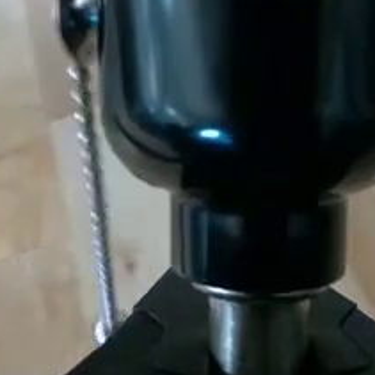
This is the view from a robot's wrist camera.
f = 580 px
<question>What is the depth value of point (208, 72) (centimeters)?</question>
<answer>Point (208, 72) sits about 6 centimeters away.</answer>
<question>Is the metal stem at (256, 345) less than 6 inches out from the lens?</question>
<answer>yes</answer>
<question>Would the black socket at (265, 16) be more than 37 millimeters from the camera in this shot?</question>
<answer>yes</answer>
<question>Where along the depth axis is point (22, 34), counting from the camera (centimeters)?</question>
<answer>That's 32 centimeters.</answer>
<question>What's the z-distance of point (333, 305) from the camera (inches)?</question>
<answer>Close to 3 inches.</answer>
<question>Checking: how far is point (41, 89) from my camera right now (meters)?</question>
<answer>Somewhere near 0.30 meters.</answer>
